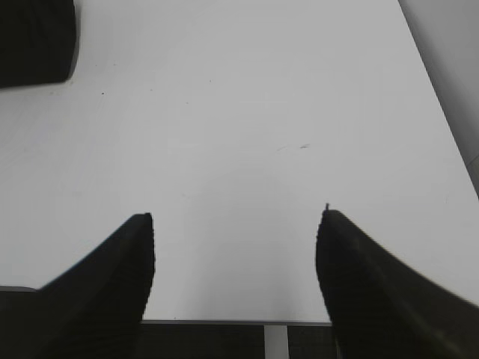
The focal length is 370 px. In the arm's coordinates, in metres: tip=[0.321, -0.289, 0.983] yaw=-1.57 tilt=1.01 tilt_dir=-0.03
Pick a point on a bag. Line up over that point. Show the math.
Bag: pixel (37, 41)
Spot straight below the gripper: (219, 338)
Gap right in the picture ≈ -0.188 m
Gap up in the picture ≈ 0.268 m
Picture right, in the arm's axes = (cos(yaw), sin(yaw)) = (cos(-1.57), sin(-1.57)) = (0.001, -1.000)
Picture up, in the arm's axes = (-sin(yaw), cos(yaw)) = (1.000, 0.001)
Move = gap right × picture right + gap up × picture up = -0.188 × (0.001, -1.000) + 0.268 × (1.000, 0.001) = (0.268, 0.188) m
Goal = tip + move = (0.321, -0.289) + (0.268, 0.188) = (0.589, -0.101) m
Distance to move = √(0.268² + 0.188²) = 0.327 m
Lined up already (within 0.02 m)? 0.327 ≥ 0.02, so no
